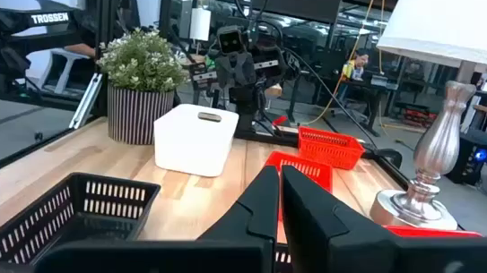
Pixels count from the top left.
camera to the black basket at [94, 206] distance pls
about 14.6 inches

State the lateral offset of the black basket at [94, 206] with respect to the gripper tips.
8.6 inches left

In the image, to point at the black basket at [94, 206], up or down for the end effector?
down

